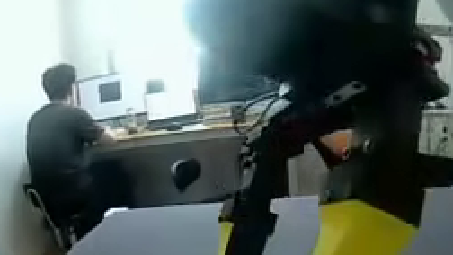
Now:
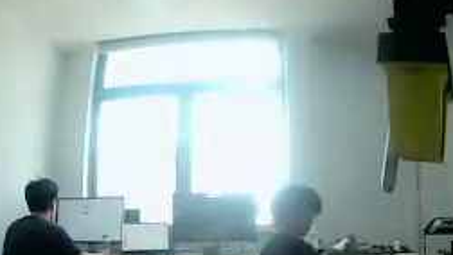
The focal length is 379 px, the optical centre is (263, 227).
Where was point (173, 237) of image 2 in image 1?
[199, 101]
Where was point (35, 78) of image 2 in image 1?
out of view
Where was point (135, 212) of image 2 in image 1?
[158, 82]
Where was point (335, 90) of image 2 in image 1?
out of view
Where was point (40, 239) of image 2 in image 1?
[62, 127]
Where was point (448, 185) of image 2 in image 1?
out of view
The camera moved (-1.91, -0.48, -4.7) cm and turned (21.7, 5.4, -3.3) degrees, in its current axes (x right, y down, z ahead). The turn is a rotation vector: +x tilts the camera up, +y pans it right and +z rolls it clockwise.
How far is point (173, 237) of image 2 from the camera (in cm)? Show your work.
Match in image 1: (199, 101)
Lens distortion: too large to triangulate
Depth by eye ≈ 233.6 cm
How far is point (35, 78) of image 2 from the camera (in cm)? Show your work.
Match in image 1: out of view, so can't triangulate
Depth by eye ≈ 237.4 cm
